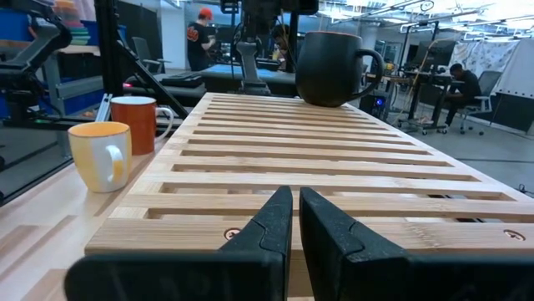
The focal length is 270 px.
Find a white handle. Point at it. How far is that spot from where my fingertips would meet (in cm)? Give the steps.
Where the fingertips would meet: at (296, 197), depth ≈ 10.9 cm
White handle: at (118, 160), depth ≈ 43.2 cm
Forward = object depth - fingertip depth = 43.2 - 10.9 = 32.3 cm
Right of the fingertips ≈ -25.6 cm
Down from the fingertips ≈ -0.5 cm
Distance = √(forward² + right² + down²) = √(32.3² + (-25.6)² + (-0.5)²) = 41.2 cm
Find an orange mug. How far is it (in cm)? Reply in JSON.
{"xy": [134, 109], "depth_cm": 57.3}
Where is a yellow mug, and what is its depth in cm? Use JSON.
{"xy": [101, 139], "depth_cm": 41.5}
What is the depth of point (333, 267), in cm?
7.1
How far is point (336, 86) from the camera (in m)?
0.418
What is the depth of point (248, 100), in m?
0.458
